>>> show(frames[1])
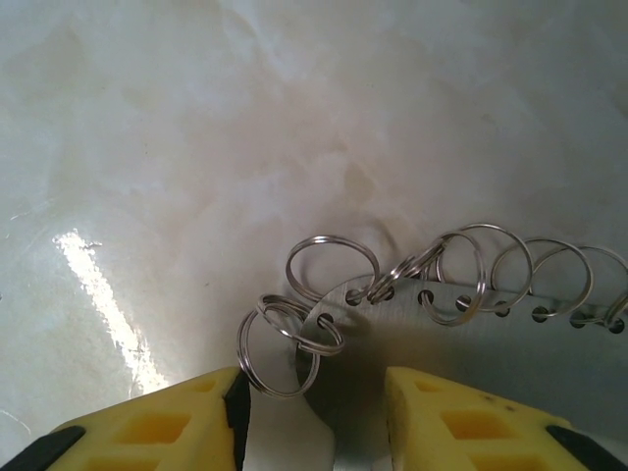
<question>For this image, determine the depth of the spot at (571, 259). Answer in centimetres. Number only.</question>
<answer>10.3</answer>
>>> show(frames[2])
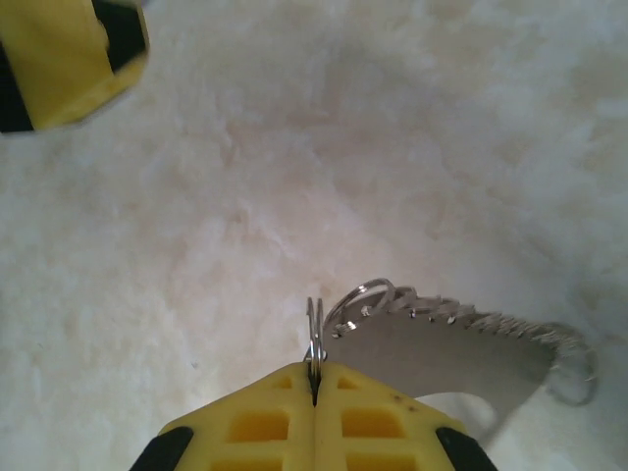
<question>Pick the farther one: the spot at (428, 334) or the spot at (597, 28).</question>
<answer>spot at (597, 28)</answer>
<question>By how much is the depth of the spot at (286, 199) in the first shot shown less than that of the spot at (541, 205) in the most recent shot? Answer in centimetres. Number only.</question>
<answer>12.0</answer>
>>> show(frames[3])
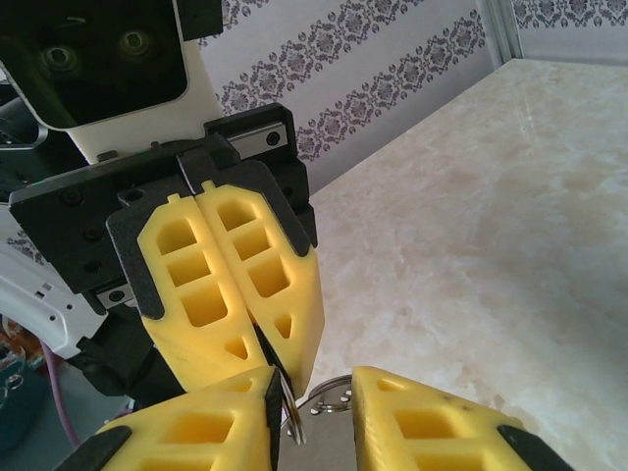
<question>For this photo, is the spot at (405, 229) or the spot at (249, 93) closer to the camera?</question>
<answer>spot at (405, 229)</answer>
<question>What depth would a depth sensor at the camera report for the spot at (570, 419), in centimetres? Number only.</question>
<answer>27.0</answer>
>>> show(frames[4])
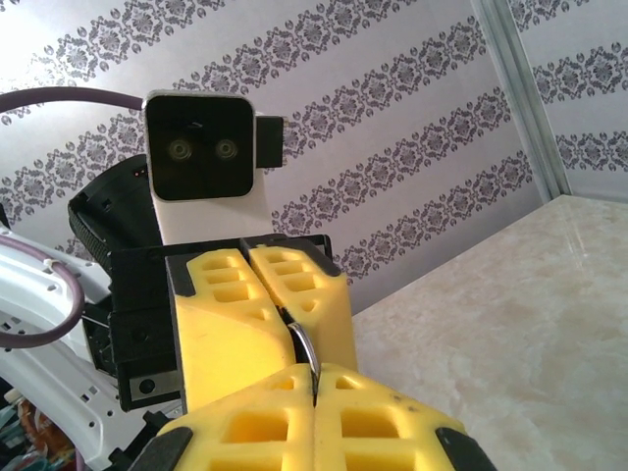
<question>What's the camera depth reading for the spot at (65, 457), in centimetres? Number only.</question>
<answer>68.8</answer>
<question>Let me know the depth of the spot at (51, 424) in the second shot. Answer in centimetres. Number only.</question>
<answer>28.0</answer>
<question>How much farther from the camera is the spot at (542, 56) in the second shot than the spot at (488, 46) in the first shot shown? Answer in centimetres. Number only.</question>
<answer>15.8</answer>
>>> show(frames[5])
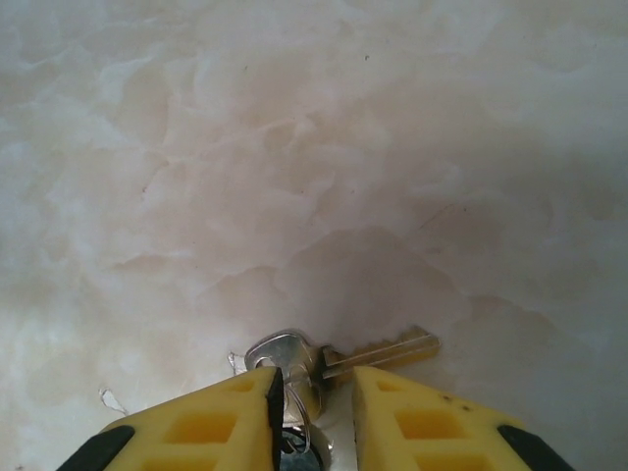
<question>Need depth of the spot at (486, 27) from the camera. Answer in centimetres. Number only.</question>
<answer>9.3</answer>
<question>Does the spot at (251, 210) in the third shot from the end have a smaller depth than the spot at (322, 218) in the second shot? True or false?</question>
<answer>True</answer>
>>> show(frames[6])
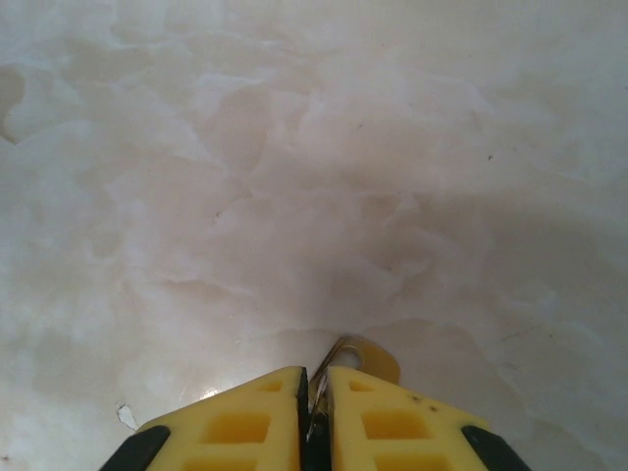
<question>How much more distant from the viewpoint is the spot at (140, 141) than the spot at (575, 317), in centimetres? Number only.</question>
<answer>3.2</answer>
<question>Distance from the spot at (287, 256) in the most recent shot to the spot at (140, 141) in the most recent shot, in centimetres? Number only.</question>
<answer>6.3</answer>
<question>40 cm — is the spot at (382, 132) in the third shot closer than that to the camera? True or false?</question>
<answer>False</answer>
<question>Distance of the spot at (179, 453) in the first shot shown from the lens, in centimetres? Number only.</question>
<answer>5.7</answer>
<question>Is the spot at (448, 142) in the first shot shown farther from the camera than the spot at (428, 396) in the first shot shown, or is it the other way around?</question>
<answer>spot at (448, 142) in the first shot shown</answer>
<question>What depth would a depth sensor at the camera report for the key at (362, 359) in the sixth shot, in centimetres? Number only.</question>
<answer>10.5</answer>
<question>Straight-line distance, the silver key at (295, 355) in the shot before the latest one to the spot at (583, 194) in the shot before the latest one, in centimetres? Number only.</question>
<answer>8.1</answer>
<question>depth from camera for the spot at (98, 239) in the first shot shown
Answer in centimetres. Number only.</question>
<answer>10.3</answer>
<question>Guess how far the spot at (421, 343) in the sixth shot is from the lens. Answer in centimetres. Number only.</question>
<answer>10.2</answer>
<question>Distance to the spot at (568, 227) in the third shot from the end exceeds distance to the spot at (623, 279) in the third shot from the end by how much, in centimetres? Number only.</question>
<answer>15.8</answer>
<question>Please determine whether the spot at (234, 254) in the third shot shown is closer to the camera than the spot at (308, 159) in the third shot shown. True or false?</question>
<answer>True</answer>
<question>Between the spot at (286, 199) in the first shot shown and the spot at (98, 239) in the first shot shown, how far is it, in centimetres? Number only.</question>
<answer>5.1</answer>
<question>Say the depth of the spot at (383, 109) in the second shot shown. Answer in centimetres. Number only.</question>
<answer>29.1</answer>
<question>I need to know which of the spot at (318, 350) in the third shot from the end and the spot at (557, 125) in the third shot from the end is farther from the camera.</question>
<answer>spot at (557, 125) in the third shot from the end</answer>
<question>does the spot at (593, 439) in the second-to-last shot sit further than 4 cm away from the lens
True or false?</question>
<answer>True</answer>
